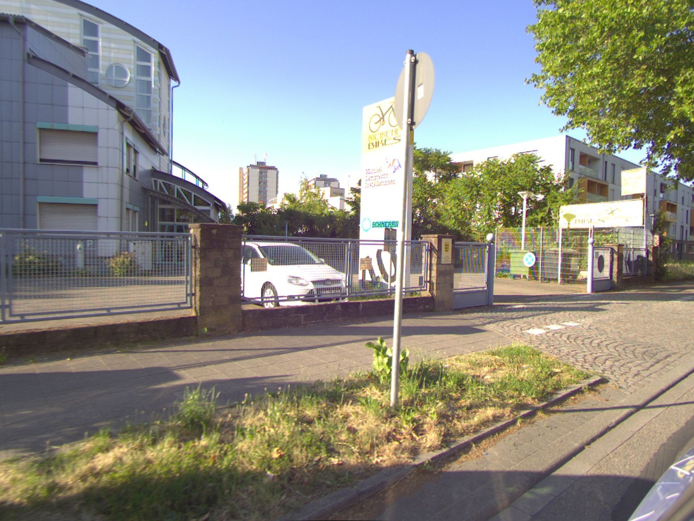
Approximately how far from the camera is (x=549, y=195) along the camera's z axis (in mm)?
23351

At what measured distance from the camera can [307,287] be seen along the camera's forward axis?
8.32 meters

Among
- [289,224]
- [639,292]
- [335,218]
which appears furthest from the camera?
[289,224]

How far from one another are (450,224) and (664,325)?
21.7 metres

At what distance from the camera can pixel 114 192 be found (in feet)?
63.8

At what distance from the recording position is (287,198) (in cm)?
5480

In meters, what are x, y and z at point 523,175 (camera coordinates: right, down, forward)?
(10.05, -4.68, 24.70)

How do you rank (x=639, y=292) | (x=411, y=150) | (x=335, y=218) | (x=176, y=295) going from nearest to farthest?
1. (x=411, y=150)
2. (x=176, y=295)
3. (x=639, y=292)
4. (x=335, y=218)

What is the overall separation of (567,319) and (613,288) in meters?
8.55

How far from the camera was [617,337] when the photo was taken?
7.22m

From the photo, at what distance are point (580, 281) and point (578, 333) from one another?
41.5ft

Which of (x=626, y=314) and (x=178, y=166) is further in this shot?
(x=178, y=166)

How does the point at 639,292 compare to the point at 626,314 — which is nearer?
the point at 626,314

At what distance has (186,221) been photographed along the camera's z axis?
109ft

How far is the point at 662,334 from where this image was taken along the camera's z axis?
775cm

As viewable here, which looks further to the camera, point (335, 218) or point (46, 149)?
point (335, 218)

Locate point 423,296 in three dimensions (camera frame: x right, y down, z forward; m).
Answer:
(1.60, 0.73, 9.06)

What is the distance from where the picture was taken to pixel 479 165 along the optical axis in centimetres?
2709

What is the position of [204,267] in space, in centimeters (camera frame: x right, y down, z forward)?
(-202, 9, 603)

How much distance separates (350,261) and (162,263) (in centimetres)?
323

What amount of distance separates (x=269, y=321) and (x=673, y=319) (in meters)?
8.71

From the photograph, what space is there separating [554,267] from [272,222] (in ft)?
173

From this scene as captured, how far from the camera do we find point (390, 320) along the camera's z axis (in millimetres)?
7916
